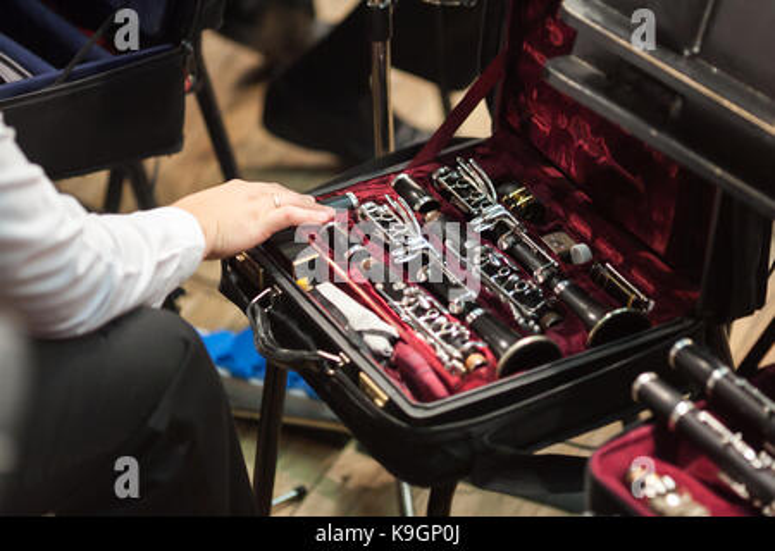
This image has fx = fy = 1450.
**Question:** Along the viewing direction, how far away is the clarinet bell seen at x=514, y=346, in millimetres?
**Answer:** 1421 mm

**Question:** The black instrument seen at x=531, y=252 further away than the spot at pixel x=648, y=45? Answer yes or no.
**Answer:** Yes

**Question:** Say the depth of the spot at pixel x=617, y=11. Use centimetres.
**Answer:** 139.8 cm

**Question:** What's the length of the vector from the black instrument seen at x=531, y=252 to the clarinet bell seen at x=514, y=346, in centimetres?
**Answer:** 19.4 cm

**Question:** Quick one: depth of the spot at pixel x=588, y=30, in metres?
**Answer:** 1.383 m

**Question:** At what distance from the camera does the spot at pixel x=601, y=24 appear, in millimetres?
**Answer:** 1375 mm

